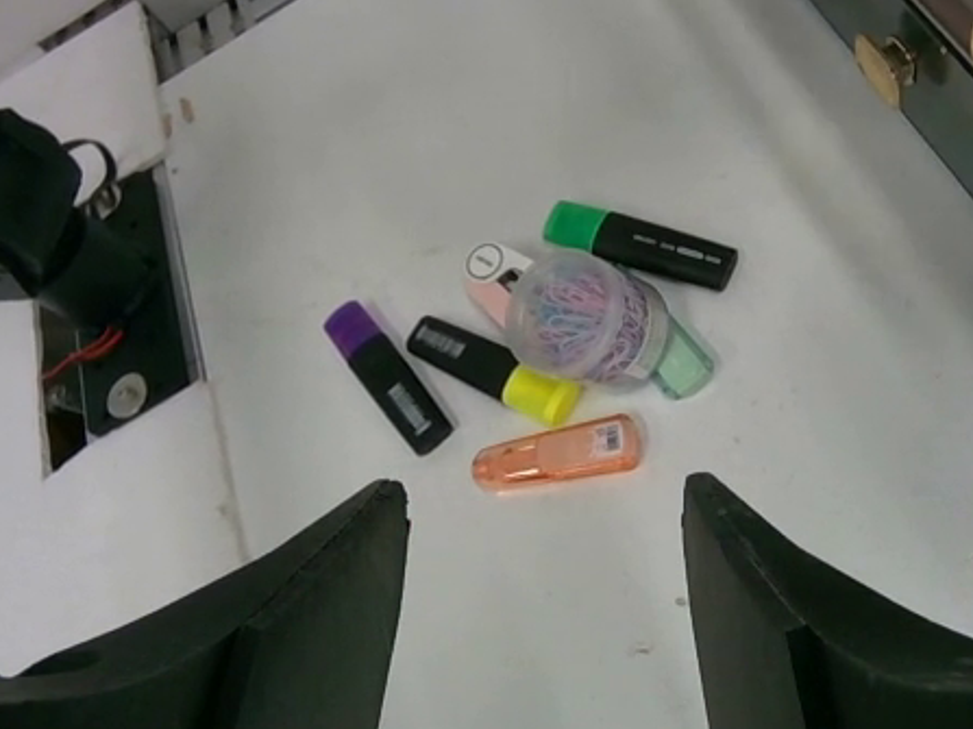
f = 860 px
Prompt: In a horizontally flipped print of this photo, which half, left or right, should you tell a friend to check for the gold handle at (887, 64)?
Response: Left.

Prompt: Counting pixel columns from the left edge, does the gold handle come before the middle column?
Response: No.

